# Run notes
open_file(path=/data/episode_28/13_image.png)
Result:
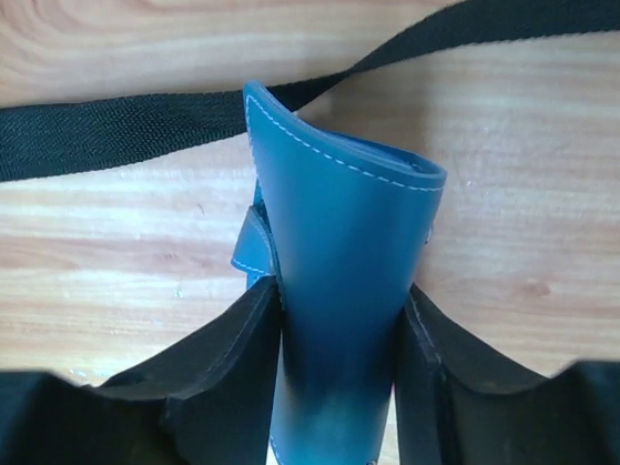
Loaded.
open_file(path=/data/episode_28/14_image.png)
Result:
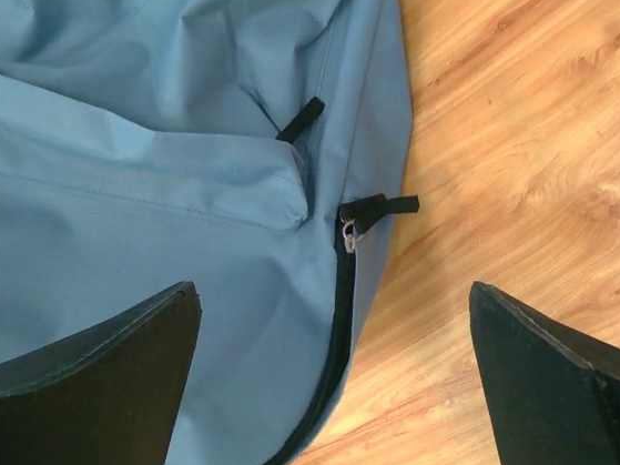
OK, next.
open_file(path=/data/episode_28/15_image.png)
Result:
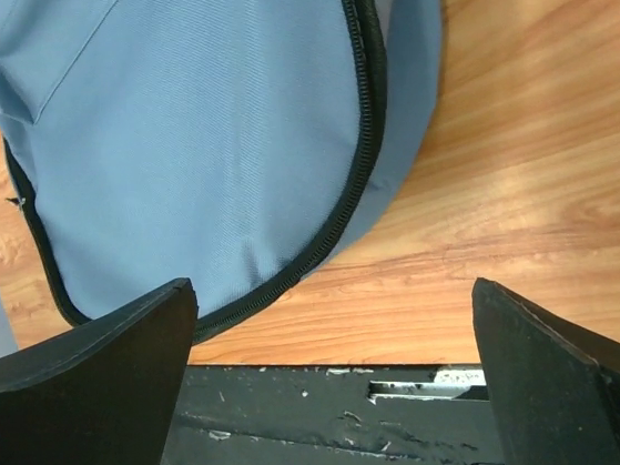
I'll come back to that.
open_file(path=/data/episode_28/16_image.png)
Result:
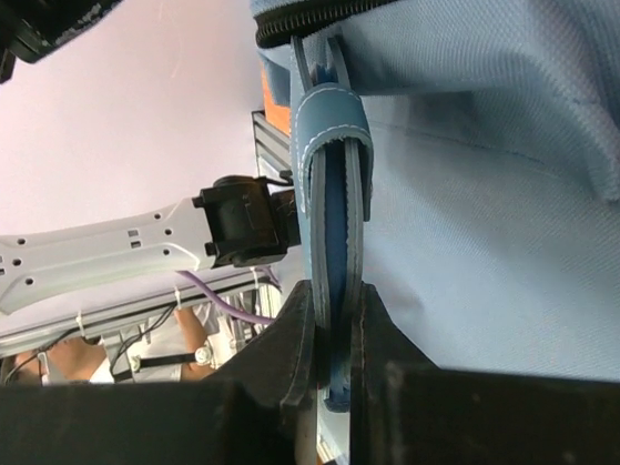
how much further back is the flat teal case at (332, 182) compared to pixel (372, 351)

2.9 centimeters

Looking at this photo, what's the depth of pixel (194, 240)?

44.9 centimeters

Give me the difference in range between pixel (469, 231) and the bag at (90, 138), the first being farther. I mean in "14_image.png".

5.8 centimeters

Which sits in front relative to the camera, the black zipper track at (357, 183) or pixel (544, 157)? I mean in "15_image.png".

the black zipper track at (357, 183)

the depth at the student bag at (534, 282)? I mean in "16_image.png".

18.3 centimeters

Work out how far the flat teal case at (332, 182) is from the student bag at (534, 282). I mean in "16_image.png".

11.1 centimeters

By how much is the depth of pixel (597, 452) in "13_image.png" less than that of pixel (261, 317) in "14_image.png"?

25.6 centimeters

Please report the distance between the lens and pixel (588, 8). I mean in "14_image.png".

28.4 centimeters

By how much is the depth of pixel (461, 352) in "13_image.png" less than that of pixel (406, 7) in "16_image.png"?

3.2 centimeters

